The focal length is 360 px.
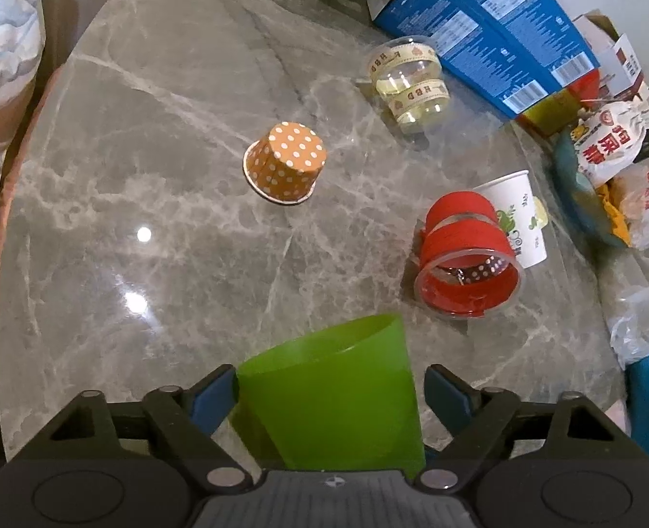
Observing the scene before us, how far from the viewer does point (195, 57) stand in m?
0.226

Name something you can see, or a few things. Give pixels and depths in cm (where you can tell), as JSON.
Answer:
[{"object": "grey marble table", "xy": [163, 187], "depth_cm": 18.1}, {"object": "green plastic cup", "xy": [332, 395], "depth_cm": 11.2}, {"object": "orange dotted paper cup", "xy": [286, 162], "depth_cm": 19.4}, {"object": "white printed cup", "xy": [518, 216], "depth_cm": 27.4}, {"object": "clear banded cup", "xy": [409, 82]}, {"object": "red-banded clear cup", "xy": [469, 254]}]

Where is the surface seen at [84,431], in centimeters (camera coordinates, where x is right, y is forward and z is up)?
(-6.5, 7.3, -4.4)

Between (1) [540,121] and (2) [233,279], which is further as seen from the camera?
(1) [540,121]

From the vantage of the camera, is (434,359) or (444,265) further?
(444,265)

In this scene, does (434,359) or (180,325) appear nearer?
(180,325)

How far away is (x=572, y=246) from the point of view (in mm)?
490

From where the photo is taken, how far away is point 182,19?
9.19 inches

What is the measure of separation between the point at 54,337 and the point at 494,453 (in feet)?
0.564

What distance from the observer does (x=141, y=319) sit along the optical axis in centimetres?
15.3

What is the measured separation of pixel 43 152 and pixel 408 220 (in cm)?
25.7

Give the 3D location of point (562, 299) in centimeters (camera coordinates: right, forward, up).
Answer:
(31.2, 39.8, -4.1)

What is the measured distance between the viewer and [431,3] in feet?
1.153

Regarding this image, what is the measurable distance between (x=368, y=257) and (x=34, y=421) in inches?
8.54

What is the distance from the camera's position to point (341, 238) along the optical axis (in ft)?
0.763

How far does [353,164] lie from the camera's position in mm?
265

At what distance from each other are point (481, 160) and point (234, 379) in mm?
384

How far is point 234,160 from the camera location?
0.693ft
